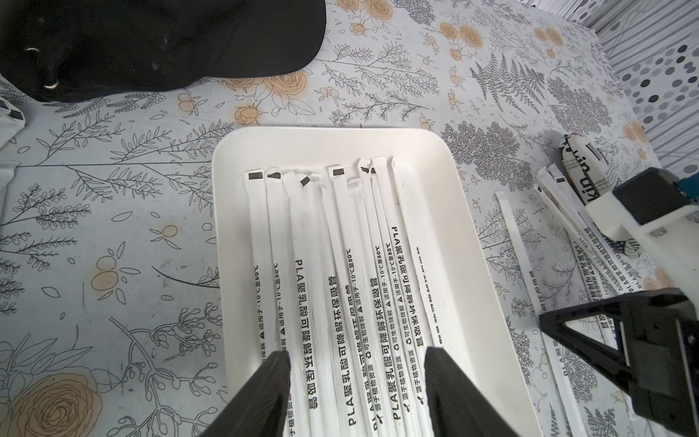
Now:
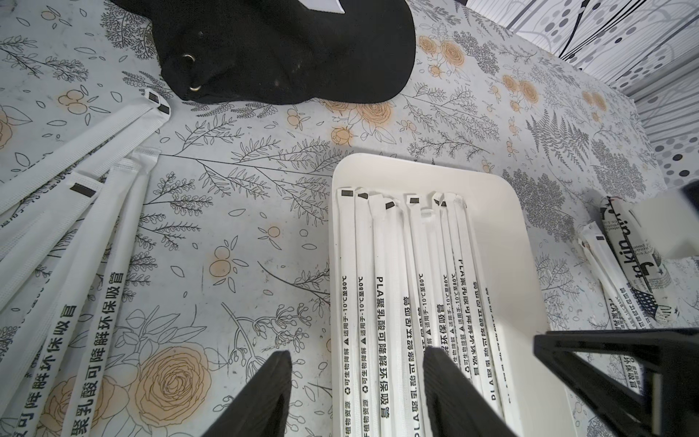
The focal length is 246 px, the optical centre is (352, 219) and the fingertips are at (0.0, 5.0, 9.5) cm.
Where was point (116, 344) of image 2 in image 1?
out of view
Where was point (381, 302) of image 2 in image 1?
[302, 286]
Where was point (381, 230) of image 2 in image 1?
[298, 209]
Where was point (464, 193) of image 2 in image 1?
[394, 154]
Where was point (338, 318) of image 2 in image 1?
[251, 312]
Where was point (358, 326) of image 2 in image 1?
[275, 316]
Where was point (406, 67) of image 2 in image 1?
[315, 28]
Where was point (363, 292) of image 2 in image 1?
[279, 279]
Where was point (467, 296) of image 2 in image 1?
[405, 265]
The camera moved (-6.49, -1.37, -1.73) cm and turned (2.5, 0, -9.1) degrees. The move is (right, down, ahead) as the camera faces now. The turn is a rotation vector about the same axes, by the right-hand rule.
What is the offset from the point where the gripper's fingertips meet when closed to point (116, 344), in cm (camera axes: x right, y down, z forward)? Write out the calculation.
Match in image 1: out of view, so can't triangulate
Estimated depth ≈ 13.6 cm
Right of the camera ≈ -13.1 cm
Down from the camera ≈ 6.5 cm
Offset = (right, down, depth) - fingertips = (-13.1, 6.5, 13.6) - (0.0, 5.0, 9.5) = (-13.1, 1.5, 4.1) cm
Between the fingers? no
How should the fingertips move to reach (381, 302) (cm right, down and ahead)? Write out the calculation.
Match in image 1: (302, 286)
Lens distortion: small
With the camera's turn undone = (302, 286) rotated by (-2.5, 0, 9.1) degrees = (290, 289)
Shift in x = 290 - 381 = -91 px
Pixels from centre = 290 - 352 = -62 px
Depth = (focal length × move right - pixels from centre × move ahead) / shift = (246 × (-6.49) - (-62) × (-1.73)) / (-91) = (-1596.54 - 107.26) / (-91) = -1703.8 / (-91) = 18.7 cm
Right of the camera ≈ 2.2 cm
Down from the camera ≈ 5.9 cm
Offset = (right, down, depth) - fingertips = (2.2, 5.9, 18.7) - (0.0, 5.0, 9.5) = (2.2, 0.9, 9.2) cm
Between the fingers? no
